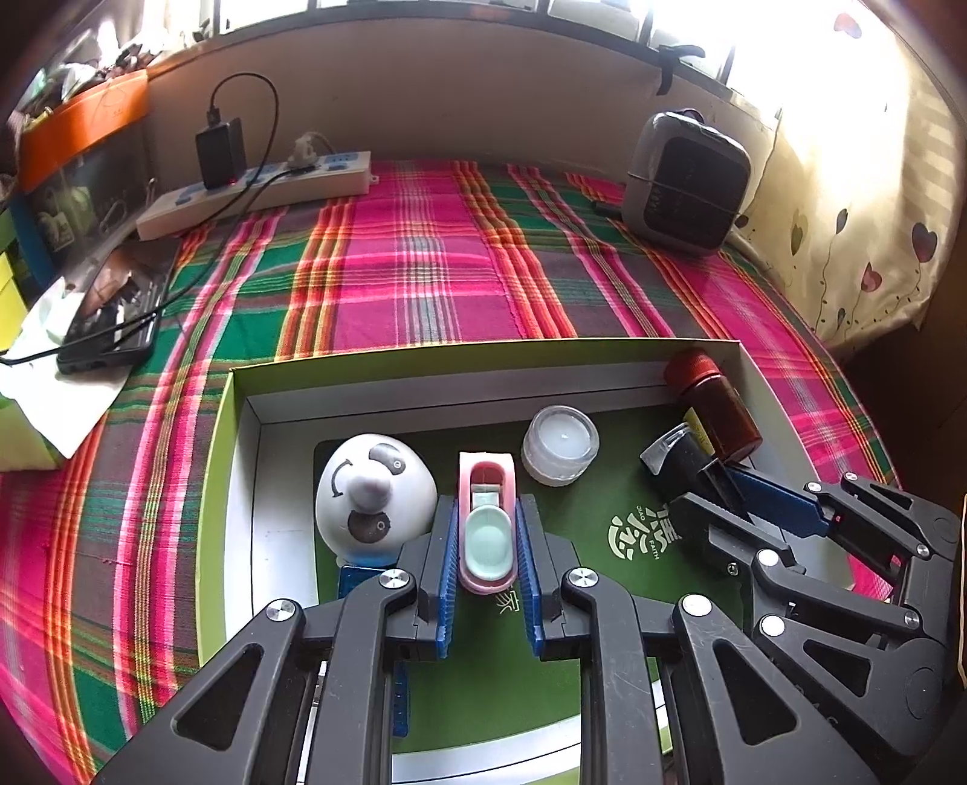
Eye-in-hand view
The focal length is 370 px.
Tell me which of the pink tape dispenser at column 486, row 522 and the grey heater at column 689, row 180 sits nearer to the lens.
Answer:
the pink tape dispenser
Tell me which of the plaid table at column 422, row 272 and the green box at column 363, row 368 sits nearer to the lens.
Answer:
the green box
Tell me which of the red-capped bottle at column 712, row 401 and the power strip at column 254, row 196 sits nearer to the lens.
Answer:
the red-capped bottle
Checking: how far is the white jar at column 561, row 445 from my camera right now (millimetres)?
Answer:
around 132mm
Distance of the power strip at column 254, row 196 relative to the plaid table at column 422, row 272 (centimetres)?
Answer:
around 18.0cm
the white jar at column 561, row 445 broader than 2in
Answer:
no
